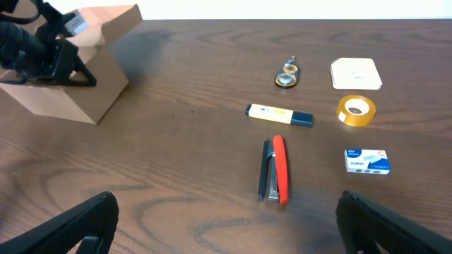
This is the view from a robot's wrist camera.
Q1. If the photo were rotated 180 degrees, which side would the yellow tape roll end up on, left or right?
a: right
b: left
A1. b: left

Q2. Seen from the camera, is the motion left or right when the hand shifts sideways from where the yellow tape roll is to where the red stapler is?
a: right
b: left
A2. b: left

Q3. If a waterline drawn on the image rose steadily from its bottom edge, which of the yellow tape roll or the red stapler would it reach last?
a: the red stapler
b: the yellow tape roll
A3. b: the yellow tape roll

